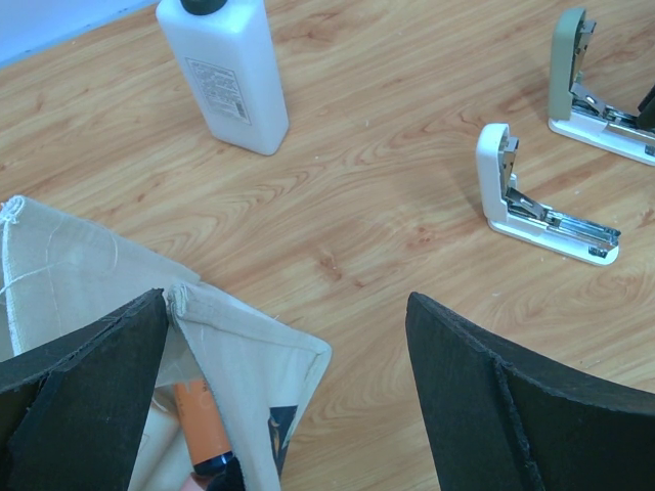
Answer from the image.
Q: Does the white bottle at <216, 30> lie on the left-hand or right-hand side of the gripper?
A: left
Q: Measured only along the gripper's pointing direction, how far away from the fingertips is the white bottle at <216, 30>? (in inches)
A: 9.4
